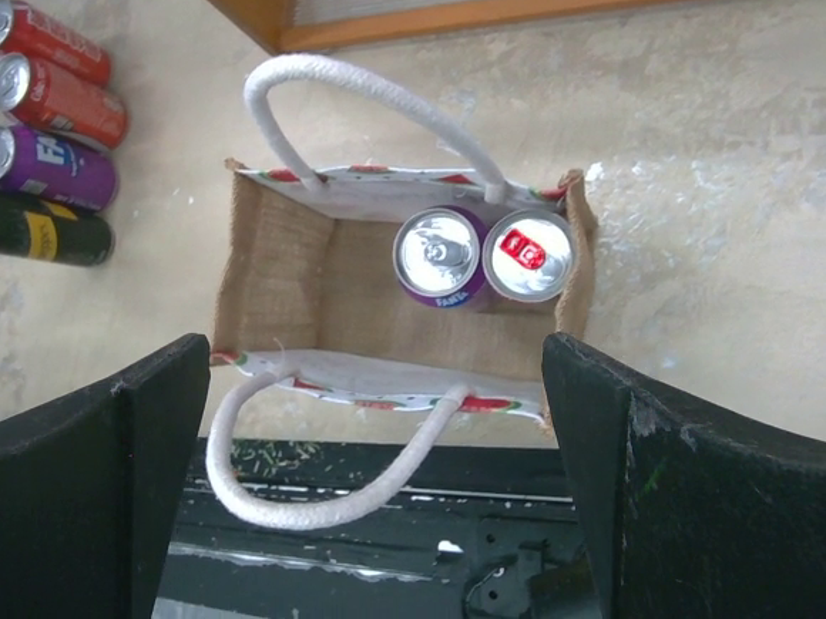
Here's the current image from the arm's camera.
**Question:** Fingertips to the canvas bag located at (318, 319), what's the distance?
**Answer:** 328mm

